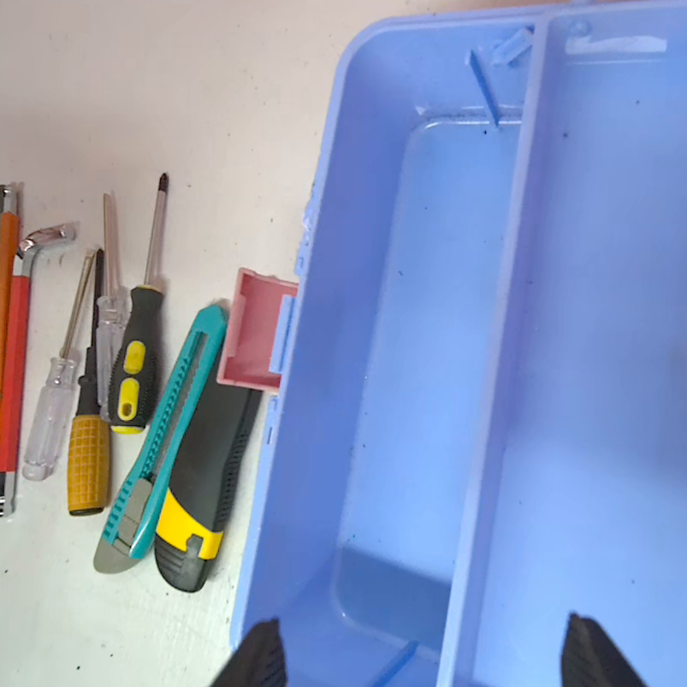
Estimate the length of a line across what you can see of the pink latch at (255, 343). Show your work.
True size ≈ 4.7 cm
Edge pixels: (247, 386), (269, 276)
Size in the image = √((269 − 247)² + (386 − 276)²) = 112 px
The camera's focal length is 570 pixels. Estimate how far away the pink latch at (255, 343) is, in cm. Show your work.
Depth = focal length × true size ÷ size in the image = 570 × 4.7 ÷ 112 = 23.9 cm
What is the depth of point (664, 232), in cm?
19.2
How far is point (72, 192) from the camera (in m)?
0.41
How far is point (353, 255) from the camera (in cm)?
27.9
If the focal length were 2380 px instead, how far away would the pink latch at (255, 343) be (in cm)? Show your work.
Depth = focal length × true size ÷ size in the image = 2380 × 4.7 ÷ 112 = 99.9 cm
